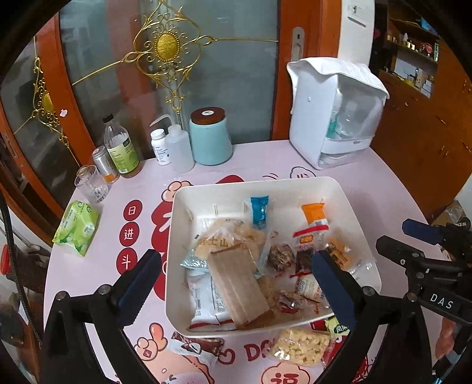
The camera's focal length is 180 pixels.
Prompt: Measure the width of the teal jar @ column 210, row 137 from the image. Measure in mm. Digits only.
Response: 96

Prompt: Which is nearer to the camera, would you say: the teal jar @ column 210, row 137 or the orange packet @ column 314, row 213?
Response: orange packet

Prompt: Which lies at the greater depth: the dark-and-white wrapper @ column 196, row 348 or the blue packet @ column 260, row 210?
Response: blue packet

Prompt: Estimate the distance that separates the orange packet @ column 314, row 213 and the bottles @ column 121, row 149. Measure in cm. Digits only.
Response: 48

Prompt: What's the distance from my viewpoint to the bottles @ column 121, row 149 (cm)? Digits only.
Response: 39

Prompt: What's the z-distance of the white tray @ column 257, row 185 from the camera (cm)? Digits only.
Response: 32

